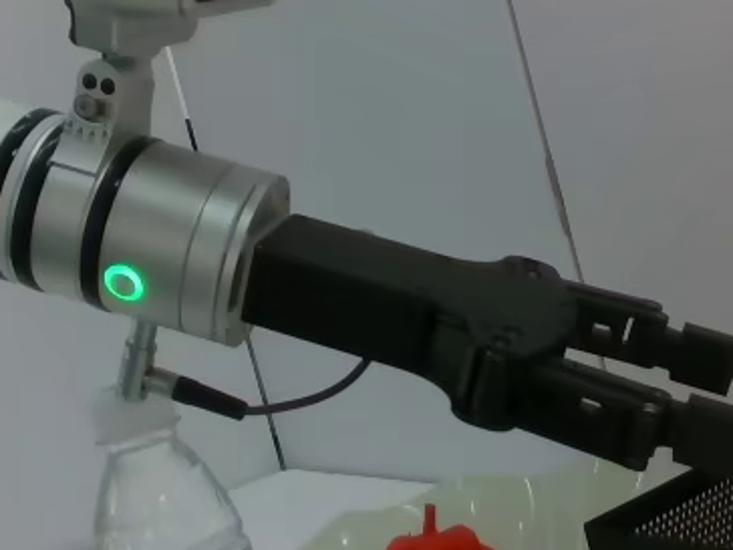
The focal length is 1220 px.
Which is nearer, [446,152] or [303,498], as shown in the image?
[446,152]

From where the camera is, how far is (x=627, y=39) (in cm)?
64.2

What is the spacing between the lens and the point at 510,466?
811mm

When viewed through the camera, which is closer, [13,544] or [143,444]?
[143,444]

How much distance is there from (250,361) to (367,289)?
672 mm

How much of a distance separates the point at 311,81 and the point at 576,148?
0.25 meters

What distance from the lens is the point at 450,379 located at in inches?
14.79

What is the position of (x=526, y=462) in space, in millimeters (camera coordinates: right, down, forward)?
(103, 121, 798)

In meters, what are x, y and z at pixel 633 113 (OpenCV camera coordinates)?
(0.143, -0.086, 0.652)

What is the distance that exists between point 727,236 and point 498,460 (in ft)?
0.85

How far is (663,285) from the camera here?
66.9 cm

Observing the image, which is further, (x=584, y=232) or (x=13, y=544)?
(x=13, y=544)

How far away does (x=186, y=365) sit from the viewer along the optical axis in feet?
3.30

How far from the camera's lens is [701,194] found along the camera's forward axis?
0.63 m

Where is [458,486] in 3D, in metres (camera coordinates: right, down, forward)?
(0.048, 0.111, 0.651)

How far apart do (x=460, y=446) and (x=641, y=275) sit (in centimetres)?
22.4

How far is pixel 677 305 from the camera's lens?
2.182 feet

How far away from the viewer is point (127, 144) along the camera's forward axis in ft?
1.28

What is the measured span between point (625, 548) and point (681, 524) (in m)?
0.04

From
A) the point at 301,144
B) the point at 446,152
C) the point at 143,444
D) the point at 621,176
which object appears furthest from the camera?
the point at 301,144

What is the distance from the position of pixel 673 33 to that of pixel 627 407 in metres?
0.31

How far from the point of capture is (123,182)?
38.1 cm

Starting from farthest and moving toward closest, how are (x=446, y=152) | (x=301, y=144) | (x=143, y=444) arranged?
1. (x=301, y=144)
2. (x=446, y=152)
3. (x=143, y=444)
